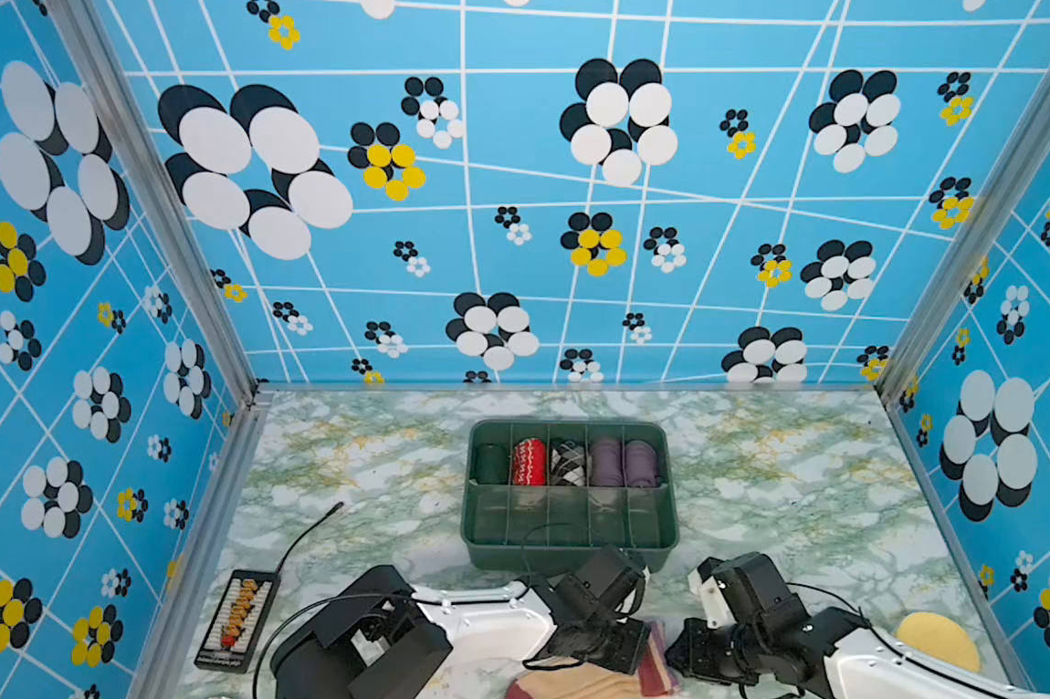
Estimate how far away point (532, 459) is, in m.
1.048
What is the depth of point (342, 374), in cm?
124.2
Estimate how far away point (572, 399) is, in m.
1.209
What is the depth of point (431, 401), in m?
1.210
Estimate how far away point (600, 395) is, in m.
1.217
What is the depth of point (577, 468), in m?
1.037
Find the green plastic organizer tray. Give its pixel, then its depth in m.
(608, 528), 1.044 m
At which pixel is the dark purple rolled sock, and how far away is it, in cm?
(641, 458), 104.2 cm
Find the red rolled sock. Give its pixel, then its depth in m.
(530, 455), 1.054 m
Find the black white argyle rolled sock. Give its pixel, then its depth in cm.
(566, 457), 104.0 cm
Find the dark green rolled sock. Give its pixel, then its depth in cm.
(491, 459), 105.7 cm
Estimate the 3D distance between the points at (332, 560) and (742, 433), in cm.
70.7
